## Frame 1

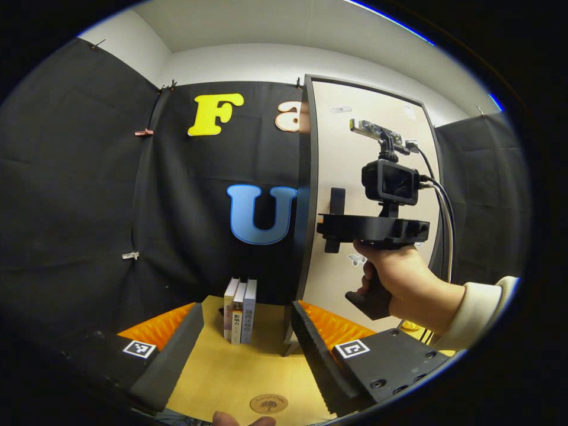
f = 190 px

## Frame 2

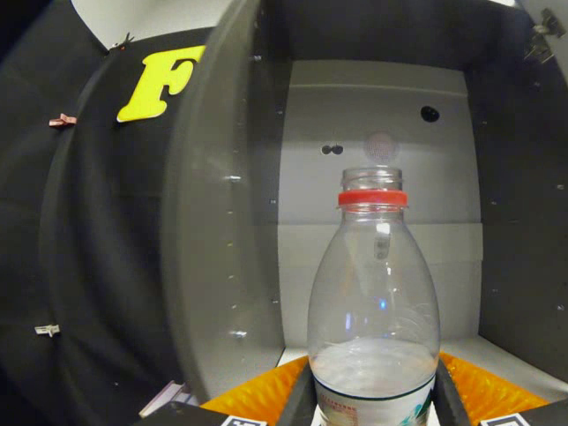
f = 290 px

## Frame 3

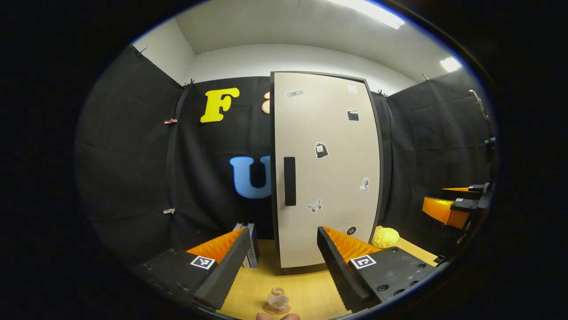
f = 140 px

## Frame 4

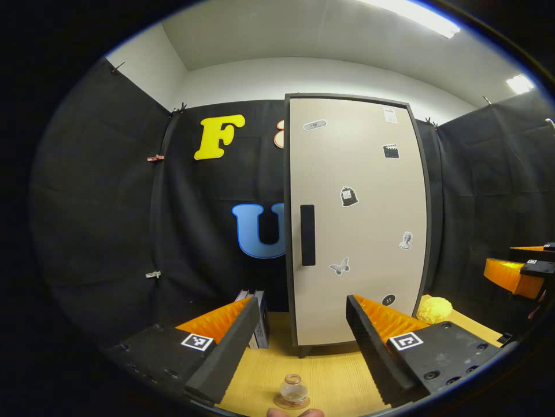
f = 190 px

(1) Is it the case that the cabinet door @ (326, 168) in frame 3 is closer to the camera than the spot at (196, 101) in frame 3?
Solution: Yes.
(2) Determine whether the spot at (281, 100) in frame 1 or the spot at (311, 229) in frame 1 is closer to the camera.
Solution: spot at (311, 229) in frame 1
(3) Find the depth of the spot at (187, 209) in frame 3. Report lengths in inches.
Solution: 31.1
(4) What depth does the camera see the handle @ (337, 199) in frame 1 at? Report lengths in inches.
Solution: 13.9
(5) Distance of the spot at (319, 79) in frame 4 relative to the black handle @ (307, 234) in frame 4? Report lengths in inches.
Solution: 47.4
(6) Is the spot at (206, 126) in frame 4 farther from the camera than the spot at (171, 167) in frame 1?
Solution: Yes.
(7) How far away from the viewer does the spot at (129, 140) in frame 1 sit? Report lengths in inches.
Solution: 23.6
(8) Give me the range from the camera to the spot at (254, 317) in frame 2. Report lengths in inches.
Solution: 11.8
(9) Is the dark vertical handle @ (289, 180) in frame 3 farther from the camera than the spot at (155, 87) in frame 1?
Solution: No.
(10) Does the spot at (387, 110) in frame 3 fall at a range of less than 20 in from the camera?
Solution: No.
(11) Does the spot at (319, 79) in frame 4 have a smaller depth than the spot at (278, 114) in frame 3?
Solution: No.
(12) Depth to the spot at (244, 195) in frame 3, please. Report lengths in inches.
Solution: 33.3
